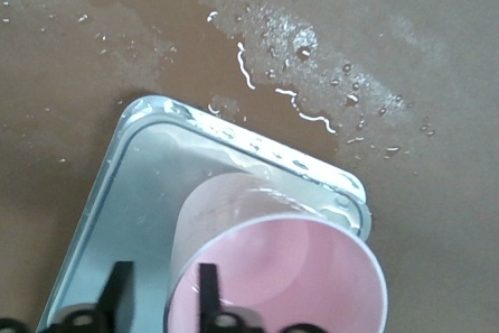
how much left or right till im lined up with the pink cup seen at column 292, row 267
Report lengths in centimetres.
Right: 6.3 centimetres
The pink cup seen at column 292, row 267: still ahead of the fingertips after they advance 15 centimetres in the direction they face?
Nope
